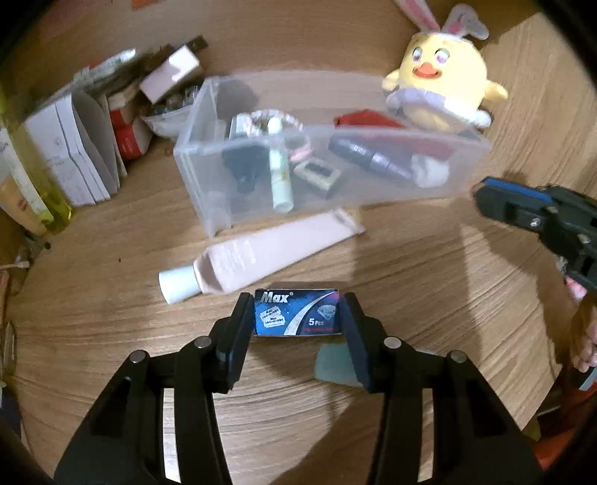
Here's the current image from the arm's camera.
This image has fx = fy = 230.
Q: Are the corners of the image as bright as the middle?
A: No, the corners are darkened, while the middle is brighter.
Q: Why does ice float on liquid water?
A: Ice floats because it is less dense than liquid water.
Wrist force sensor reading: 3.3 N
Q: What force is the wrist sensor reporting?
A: The wrist sensor is reporting a force of 3.3 N.
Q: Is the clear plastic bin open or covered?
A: Open at the top
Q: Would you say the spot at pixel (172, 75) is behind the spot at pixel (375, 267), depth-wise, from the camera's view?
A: yes
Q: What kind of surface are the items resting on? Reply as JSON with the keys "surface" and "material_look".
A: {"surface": "tabletop", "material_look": "wood grain"}
